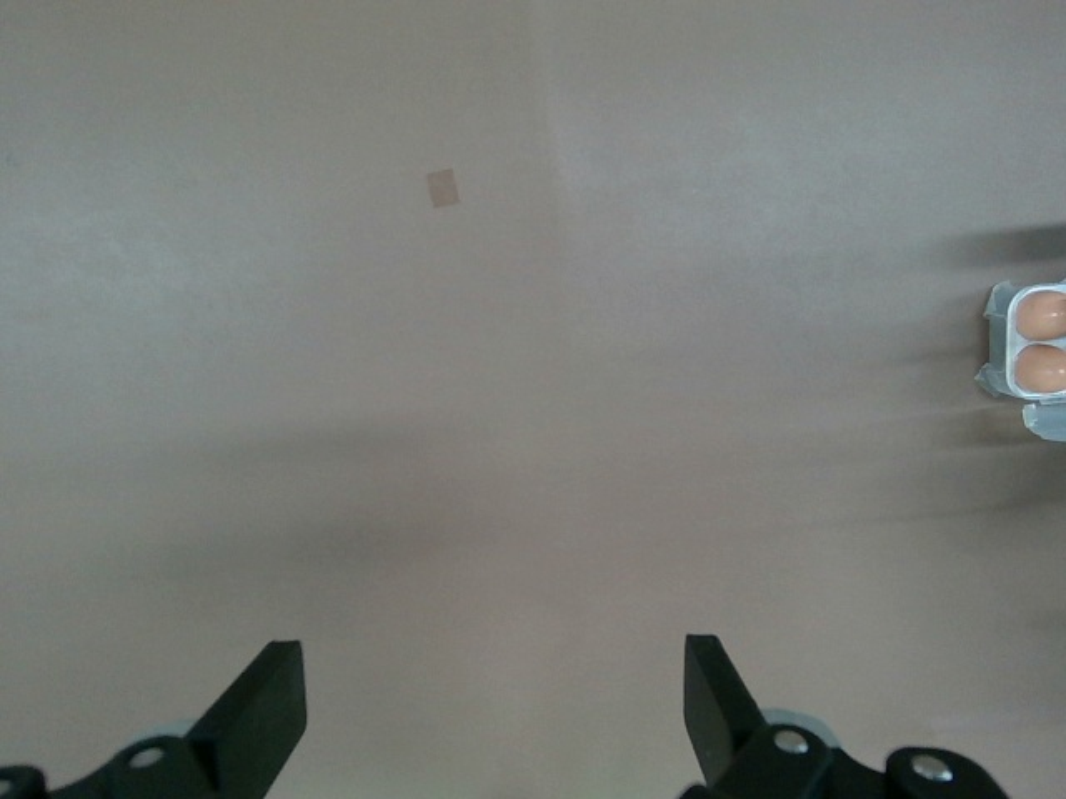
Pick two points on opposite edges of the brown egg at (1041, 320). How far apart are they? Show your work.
Physical size ≈ 4.0 cm
Opposite edges: (1041, 292), (1041, 340)
Apparent size = 340 − 292 = 48 px
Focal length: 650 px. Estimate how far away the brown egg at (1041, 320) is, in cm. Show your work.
Depth = focal length × physical size / apparent size = 650 × 4.0 / 48 = 54.2 cm
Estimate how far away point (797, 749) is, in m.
0.10
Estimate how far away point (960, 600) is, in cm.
62.4
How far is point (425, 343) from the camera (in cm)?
58.3
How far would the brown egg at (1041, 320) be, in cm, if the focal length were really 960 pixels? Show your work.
Depth = focal length × physical size / apparent size = 960 × 4.0 / 48 = 80.0 cm
